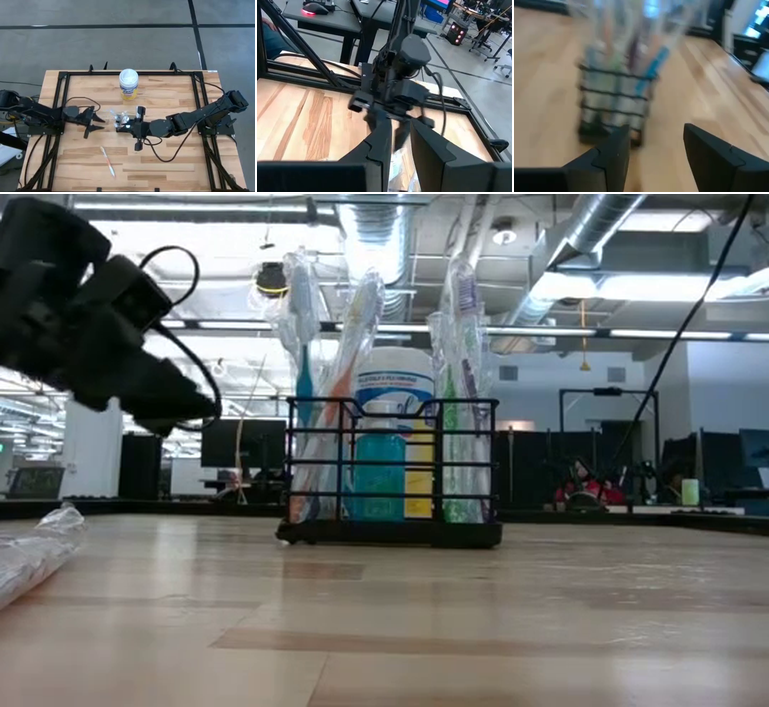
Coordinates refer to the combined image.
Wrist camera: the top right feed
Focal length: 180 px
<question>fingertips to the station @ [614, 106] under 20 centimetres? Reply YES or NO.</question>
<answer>YES</answer>
